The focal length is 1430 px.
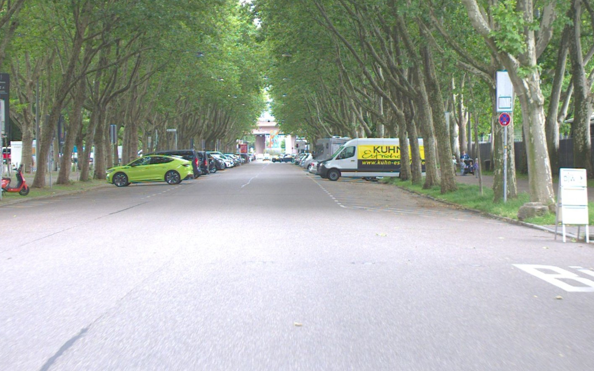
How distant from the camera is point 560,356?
36.0ft

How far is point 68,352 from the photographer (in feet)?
36.3

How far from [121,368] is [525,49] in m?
29.1

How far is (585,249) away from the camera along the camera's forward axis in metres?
25.1

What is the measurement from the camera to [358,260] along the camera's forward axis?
20.6 meters

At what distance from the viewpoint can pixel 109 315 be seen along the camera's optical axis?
1340 centimetres

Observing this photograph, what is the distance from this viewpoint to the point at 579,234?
28.8 metres

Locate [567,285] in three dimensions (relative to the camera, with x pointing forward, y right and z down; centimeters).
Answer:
(1721, 325, 120)

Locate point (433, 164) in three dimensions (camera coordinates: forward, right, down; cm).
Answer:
(7473, 716, -110)

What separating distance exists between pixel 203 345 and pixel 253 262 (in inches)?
348

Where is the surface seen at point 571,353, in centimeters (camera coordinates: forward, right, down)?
(1117, 214, 130)

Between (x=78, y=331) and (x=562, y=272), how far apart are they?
9.05m

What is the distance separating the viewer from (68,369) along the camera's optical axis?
10036mm

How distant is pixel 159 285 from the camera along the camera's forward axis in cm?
1657

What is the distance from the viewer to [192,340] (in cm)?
1159
